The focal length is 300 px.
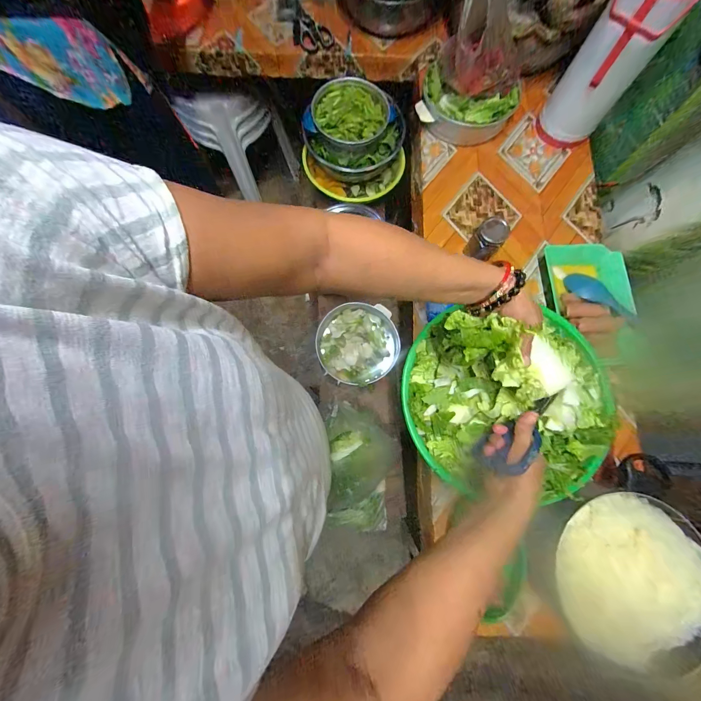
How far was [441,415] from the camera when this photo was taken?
464 millimetres

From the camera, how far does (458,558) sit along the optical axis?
29.7 centimetres

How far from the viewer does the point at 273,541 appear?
19.5 centimetres

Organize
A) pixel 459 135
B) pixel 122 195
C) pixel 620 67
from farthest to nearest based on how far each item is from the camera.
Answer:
pixel 459 135 > pixel 620 67 > pixel 122 195

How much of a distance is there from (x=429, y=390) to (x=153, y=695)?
1.366ft

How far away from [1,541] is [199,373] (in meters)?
0.098

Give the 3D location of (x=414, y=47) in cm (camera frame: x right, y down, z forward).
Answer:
(17.6, -83.3, 82.3)

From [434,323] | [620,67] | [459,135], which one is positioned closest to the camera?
[434,323]

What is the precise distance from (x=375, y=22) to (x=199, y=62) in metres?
0.517

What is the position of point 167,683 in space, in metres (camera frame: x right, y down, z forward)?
(-0.082, 0.148, 0.133)

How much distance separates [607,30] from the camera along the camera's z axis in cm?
54.0

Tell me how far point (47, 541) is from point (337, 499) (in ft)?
2.171

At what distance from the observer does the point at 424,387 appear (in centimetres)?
48.2

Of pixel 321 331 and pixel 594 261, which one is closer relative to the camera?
pixel 594 261

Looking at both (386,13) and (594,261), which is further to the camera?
(386,13)

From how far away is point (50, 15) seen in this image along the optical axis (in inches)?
20.84

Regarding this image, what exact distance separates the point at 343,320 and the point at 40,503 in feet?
2.701

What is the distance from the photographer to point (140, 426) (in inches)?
5.96

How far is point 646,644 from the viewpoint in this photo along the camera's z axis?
1.355ft

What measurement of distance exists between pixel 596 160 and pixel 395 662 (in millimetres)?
1035

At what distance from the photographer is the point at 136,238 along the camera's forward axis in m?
0.159

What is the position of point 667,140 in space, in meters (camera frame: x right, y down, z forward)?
(0.645, -0.428, 0.609)

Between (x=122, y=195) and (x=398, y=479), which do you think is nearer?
(x=122, y=195)
